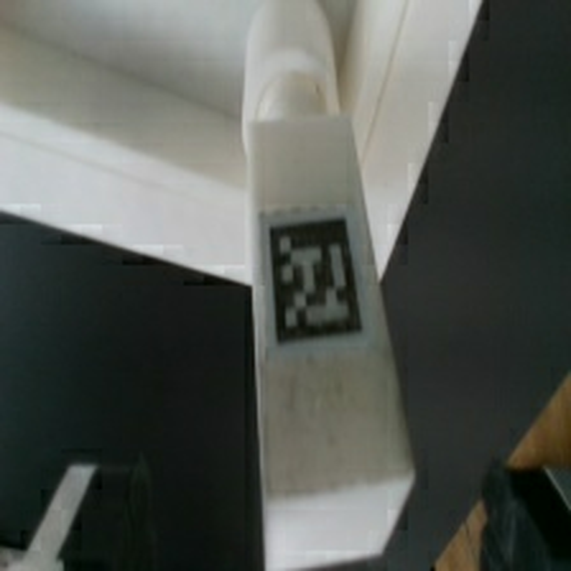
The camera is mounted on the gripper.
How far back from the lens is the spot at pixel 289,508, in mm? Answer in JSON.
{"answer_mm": 80}
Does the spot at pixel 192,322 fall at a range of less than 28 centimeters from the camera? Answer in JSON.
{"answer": true}
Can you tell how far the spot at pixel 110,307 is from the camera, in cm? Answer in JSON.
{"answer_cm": 20.8}
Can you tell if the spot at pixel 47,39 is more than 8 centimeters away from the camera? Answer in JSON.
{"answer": true}
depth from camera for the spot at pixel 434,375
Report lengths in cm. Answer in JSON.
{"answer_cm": 23.6}
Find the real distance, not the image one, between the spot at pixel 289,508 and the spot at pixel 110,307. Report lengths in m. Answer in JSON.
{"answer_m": 0.159}
